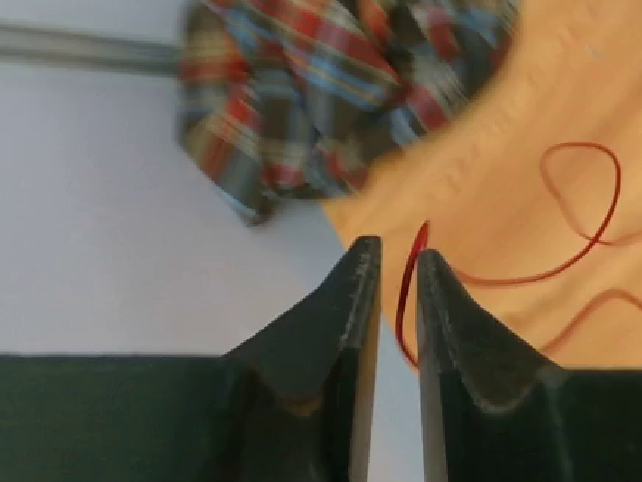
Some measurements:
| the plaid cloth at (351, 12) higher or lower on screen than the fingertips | higher |
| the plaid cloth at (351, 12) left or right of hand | left |
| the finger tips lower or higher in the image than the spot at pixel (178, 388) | higher |
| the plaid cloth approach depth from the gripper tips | 0.347 m |
